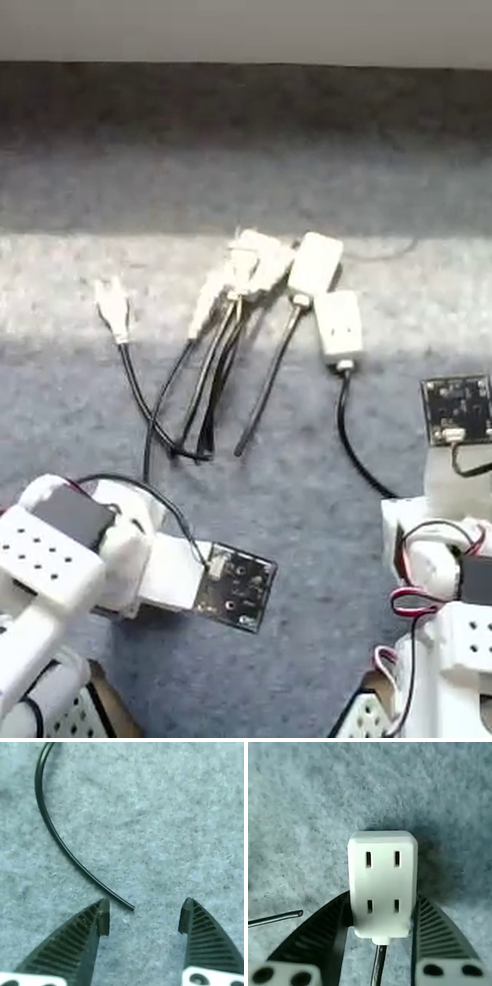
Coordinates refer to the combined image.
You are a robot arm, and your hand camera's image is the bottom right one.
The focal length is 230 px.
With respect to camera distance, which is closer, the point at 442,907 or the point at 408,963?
the point at 442,907

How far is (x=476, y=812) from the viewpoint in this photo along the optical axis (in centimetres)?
9.8

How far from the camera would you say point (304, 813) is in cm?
11.0

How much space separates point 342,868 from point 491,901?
0.252ft

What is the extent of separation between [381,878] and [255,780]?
0.241 ft

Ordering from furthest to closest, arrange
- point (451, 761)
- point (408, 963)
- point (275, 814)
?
point (408, 963) → point (275, 814) → point (451, 761)

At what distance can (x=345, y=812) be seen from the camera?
0.351ft

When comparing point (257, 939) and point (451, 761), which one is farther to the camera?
point (257, 939)

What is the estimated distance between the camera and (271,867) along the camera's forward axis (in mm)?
126

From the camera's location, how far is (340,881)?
12.3 cm

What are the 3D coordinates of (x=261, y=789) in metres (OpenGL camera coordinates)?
(-0.050, 0.035, -0.108)

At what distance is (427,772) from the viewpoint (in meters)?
0.095

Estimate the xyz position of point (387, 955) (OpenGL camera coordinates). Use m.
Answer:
(0.010, -0.056, -0.141)

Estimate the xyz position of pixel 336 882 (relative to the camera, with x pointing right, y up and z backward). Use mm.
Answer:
(-18, -10, -124)

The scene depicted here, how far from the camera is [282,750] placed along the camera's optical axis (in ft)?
0.327

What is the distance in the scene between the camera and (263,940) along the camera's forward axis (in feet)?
0.495

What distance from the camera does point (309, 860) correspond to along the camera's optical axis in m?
0.121

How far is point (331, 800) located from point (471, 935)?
0.102 meters

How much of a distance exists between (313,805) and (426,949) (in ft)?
0.259

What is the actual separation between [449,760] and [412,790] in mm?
18

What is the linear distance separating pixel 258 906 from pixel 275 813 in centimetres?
6.0

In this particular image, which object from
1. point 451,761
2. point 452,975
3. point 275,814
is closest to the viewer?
point 452,975

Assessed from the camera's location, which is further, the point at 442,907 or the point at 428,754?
the point at 442,907
